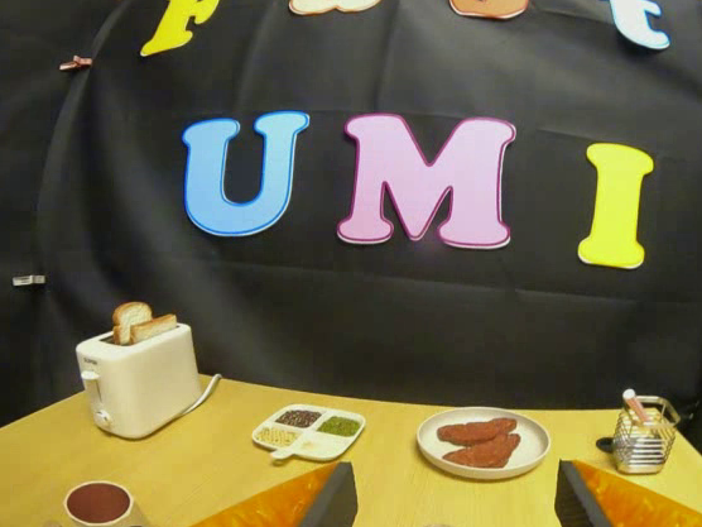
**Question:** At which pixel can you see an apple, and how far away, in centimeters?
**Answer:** not in the image

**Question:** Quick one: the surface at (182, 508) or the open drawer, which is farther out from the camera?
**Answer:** no open drawer in this image

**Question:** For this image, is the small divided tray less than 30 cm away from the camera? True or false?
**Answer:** false

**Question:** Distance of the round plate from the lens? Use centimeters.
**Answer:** 51.4 cm

